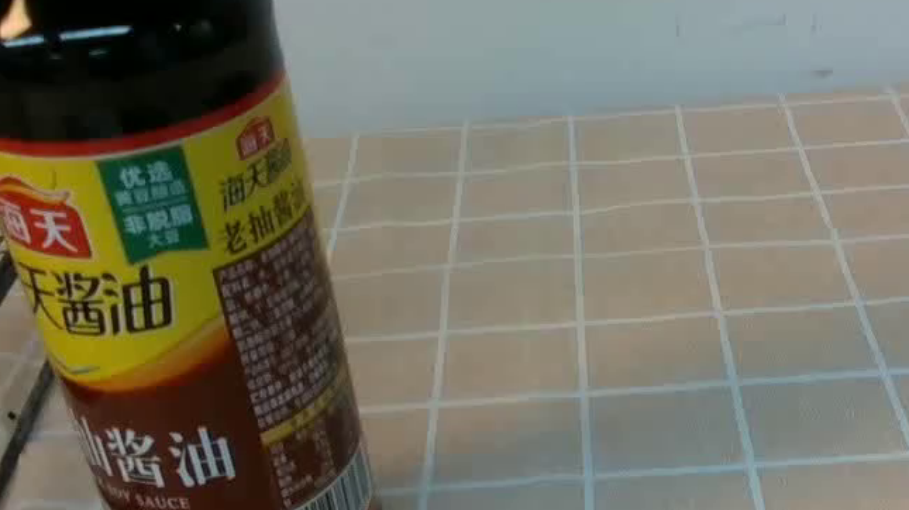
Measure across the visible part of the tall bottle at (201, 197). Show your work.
Physical size ≈ 5.8 cm
Edges: (15, 263), (304, 162)
Apparent size = √((304 - 15)² + (263 - 162)²) = 306 px
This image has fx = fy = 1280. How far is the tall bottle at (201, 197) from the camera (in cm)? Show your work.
Depth = focal length × physical size / apparent size = 1280 × 5.8 / 306 = 24.3 cm
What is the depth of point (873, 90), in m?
0.62
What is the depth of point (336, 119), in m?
0.65
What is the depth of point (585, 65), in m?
0.64
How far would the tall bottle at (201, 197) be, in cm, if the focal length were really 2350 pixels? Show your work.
Depth = focal length × physical size / apparent size = 2350 × 5.8 / 306 = 44.5 cm
